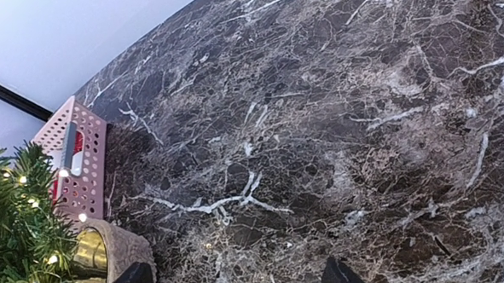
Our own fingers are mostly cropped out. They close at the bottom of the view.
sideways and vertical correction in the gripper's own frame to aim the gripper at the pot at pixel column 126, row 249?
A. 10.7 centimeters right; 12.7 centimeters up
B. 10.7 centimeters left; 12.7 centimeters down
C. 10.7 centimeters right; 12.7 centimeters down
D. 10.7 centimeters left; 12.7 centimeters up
B
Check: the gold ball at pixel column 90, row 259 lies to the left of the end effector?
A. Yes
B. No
A
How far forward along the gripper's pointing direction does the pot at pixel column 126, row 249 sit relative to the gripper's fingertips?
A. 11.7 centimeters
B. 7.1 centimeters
A
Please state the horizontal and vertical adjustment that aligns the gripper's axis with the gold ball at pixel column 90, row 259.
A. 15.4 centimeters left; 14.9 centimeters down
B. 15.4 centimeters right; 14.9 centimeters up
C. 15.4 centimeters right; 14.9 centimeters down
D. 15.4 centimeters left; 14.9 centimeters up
A
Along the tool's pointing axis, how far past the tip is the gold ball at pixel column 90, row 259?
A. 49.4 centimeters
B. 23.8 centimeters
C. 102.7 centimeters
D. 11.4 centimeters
D
